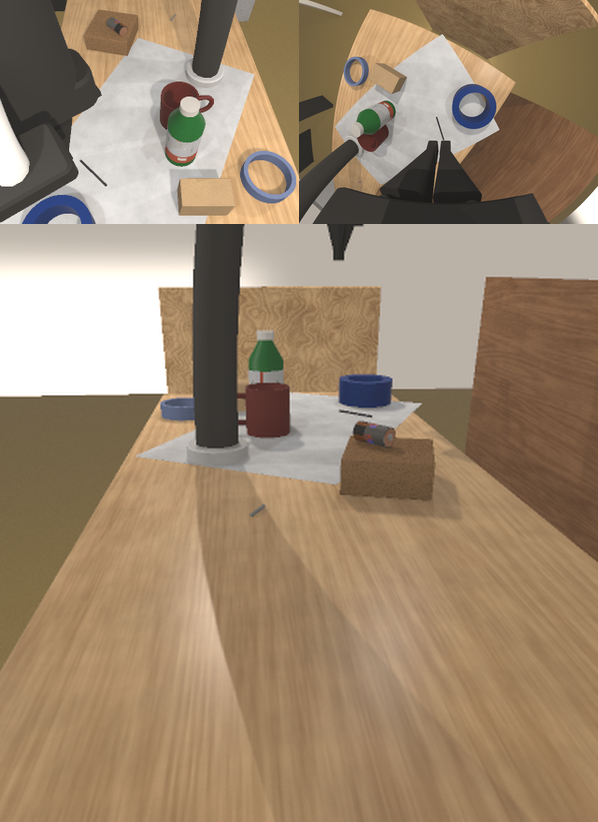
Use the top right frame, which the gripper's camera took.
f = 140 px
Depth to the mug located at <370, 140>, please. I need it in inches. 15.3 in.
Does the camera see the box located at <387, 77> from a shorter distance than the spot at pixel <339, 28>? Yep.
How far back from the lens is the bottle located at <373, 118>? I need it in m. 0.277 m.
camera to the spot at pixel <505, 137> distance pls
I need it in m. 0.624 m.
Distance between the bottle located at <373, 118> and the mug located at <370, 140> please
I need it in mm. 161 mm.
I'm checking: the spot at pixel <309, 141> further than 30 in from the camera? Yep.
